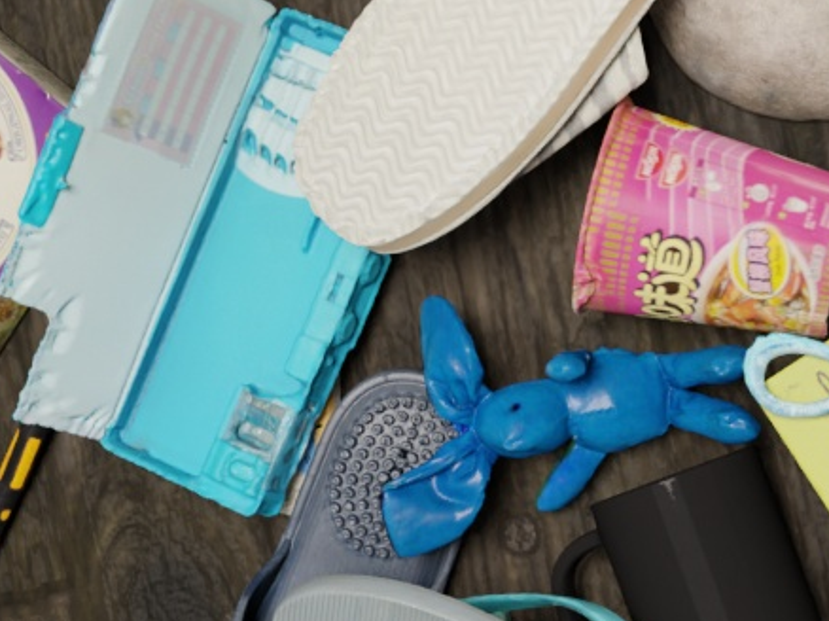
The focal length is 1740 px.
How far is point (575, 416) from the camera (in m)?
0.736
